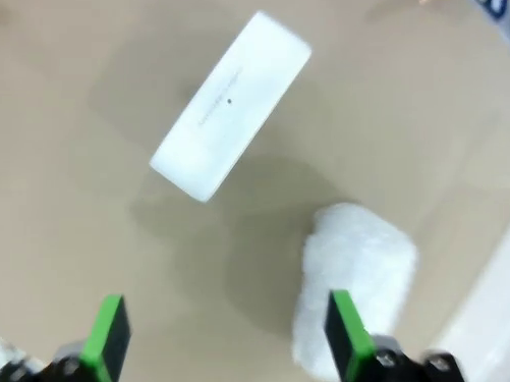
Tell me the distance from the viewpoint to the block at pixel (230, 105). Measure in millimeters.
239 millimeters
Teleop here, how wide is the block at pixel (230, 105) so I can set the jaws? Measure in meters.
0.048 meters
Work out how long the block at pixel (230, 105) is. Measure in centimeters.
13.3 centimeters
